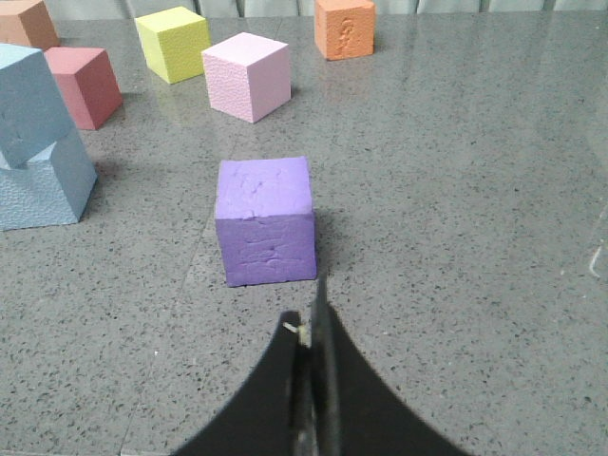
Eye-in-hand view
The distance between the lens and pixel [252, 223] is 27.3 cm.
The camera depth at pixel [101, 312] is 29.7 cm.
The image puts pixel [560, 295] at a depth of 28.8 cm.
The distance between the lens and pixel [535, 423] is 23.1 cm.
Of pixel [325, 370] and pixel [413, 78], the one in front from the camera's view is pixel [325, 370].
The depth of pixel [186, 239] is 34.3 cm.
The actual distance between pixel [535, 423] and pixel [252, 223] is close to 17.8 cm.
